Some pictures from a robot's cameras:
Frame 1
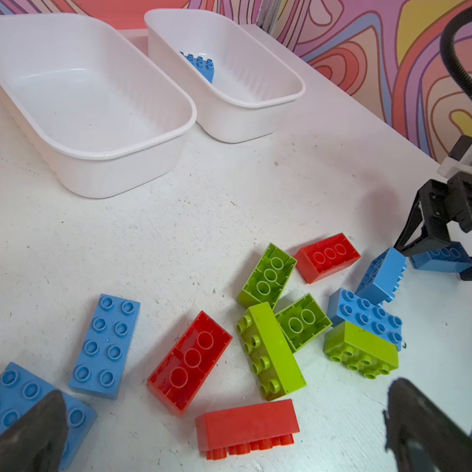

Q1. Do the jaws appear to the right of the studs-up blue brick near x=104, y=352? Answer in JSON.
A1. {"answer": true}

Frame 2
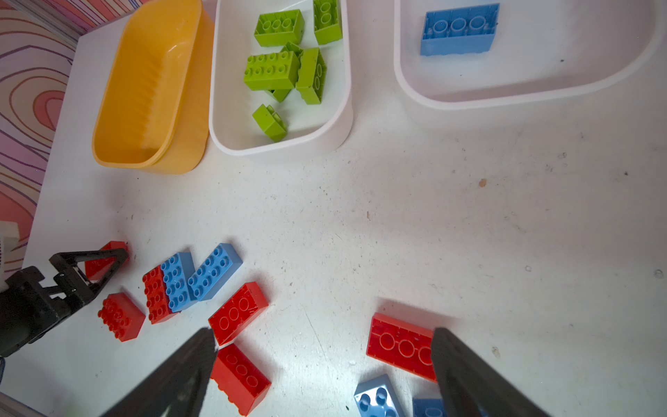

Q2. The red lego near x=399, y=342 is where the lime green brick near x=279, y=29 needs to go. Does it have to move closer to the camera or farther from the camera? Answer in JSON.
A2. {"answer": "closer"}

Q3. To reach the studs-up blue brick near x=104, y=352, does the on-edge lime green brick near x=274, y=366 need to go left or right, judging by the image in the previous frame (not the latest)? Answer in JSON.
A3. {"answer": "left"}

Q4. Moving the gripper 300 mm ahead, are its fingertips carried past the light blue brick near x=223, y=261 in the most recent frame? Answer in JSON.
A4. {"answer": true}

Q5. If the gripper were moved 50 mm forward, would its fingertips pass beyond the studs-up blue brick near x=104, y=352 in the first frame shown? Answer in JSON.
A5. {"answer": false}

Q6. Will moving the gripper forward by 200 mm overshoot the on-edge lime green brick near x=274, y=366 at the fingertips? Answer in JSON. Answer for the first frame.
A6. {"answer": true}

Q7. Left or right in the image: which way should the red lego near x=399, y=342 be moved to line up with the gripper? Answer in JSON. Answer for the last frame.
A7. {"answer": "left"}

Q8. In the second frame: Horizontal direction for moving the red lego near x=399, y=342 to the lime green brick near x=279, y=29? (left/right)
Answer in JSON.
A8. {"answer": "left"}

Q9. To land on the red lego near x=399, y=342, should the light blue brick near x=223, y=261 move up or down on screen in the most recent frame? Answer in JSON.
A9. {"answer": "down"}

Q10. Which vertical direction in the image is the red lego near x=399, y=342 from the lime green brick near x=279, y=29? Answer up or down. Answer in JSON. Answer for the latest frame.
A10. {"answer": "down"}

